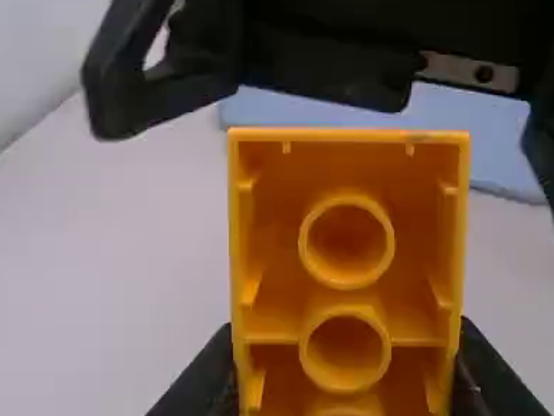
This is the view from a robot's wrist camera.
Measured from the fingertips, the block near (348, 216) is 3cm away.
